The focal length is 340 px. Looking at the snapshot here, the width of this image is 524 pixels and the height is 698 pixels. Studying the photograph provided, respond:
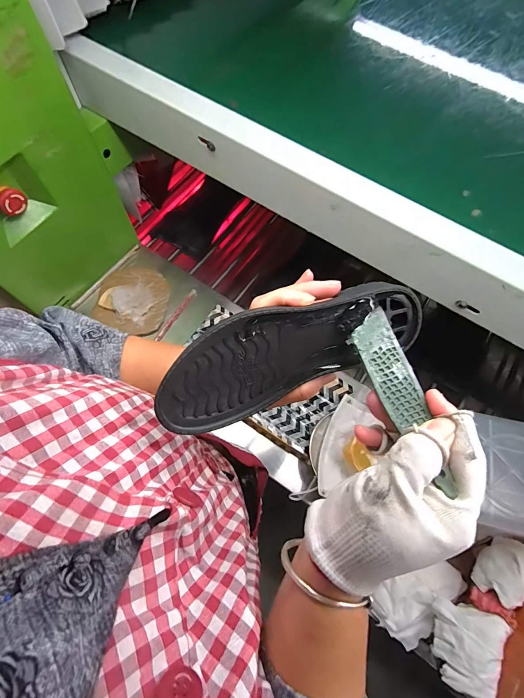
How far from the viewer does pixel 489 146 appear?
0.42 meters

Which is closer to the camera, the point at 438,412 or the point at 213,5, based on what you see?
the point at 438,412

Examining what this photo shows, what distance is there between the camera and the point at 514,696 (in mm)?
374

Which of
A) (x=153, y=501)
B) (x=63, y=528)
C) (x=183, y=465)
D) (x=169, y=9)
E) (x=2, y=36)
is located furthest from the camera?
(x=169, y=9)

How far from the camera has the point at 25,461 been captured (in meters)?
0.20

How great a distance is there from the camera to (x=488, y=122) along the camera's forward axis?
0.43m

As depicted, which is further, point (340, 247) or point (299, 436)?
point (299, 436)

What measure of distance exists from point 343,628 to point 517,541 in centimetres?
39.2

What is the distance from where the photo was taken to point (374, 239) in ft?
1.30

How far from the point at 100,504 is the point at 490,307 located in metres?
0.42

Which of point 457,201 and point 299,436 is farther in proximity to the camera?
point 299,436

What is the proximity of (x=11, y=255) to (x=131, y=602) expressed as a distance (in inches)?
21.26

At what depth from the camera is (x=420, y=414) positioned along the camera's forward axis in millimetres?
208

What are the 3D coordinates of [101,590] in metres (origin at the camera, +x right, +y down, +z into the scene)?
(-0.096, 0.144, 0.200)

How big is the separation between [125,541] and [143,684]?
73 millimetres

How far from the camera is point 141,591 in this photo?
0.681 ft

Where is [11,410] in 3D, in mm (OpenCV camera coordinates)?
(-145, 35, 194)

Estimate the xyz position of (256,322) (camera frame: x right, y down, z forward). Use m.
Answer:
(-0.004, -0.019, 0.242)

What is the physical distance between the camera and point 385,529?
0.18 m

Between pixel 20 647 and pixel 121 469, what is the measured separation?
9.3cm

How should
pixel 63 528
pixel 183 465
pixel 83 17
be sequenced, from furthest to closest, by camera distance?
pixel 83 17, pixel 183 465, pixel 63 528

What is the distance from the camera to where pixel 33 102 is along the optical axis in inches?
16.95

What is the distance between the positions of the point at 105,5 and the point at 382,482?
0.68 metres
